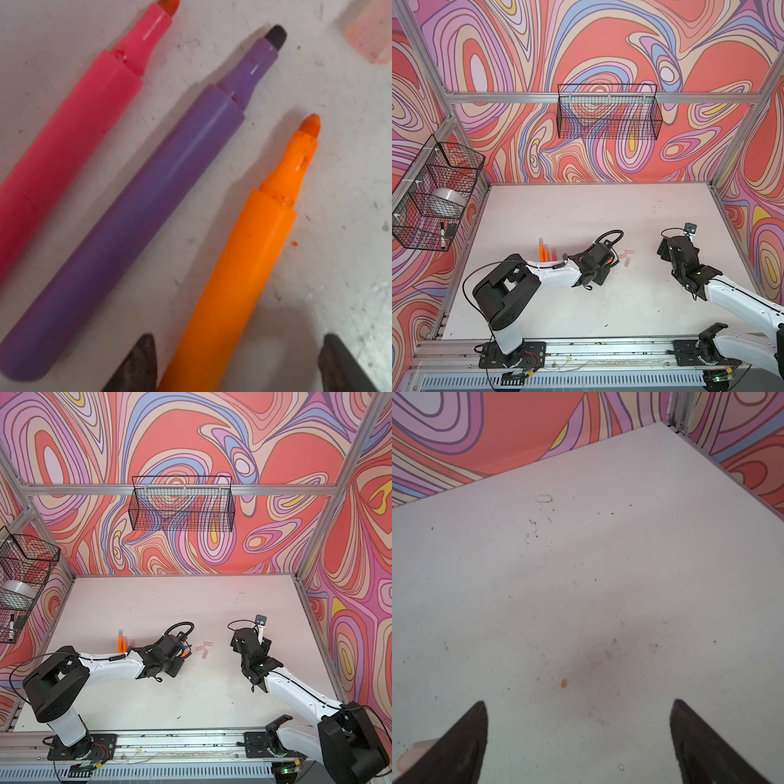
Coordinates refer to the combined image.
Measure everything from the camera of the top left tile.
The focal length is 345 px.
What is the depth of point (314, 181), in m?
0.10
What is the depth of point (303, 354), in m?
0.10
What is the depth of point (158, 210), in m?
0.10
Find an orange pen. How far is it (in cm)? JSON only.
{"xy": [248, 252], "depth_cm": 9.3}
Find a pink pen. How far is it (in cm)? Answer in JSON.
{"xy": [30, 202], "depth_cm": 10.0}
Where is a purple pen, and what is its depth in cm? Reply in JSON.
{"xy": [125, 212], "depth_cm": 9.7}
